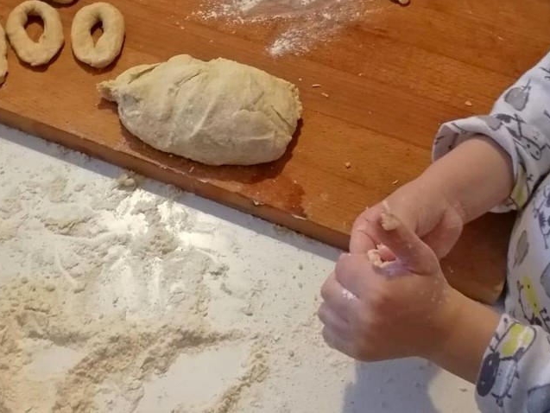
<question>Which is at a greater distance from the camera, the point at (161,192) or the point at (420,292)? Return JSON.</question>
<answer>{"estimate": "point at (161,192)"}</answer>
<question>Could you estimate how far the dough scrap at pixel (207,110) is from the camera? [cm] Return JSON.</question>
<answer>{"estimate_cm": 97.3}</answer>
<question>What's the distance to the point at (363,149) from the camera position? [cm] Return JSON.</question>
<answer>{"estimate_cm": 99.9}</answer>
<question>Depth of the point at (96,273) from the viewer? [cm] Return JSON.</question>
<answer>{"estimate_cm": 93.3}</answer>
